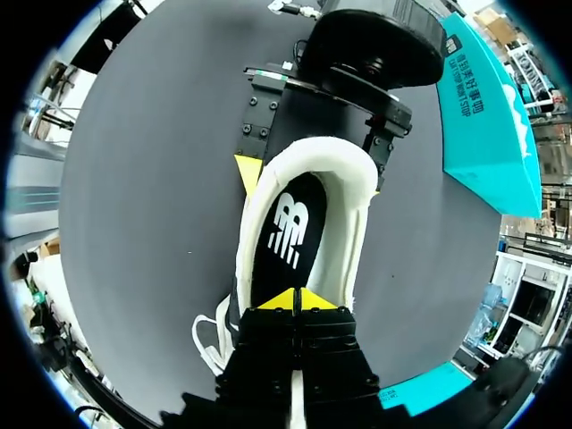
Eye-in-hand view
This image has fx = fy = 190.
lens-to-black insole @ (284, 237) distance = 0.148 m.
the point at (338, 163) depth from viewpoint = 0.074 m.
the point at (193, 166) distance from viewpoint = 0.165 m.
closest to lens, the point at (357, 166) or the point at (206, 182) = The point at (357, 166).
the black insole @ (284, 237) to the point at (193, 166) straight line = 0.119 m.
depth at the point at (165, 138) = 0.156 m.
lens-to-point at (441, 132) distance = 0.208 m.
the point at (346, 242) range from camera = 0.111 m.
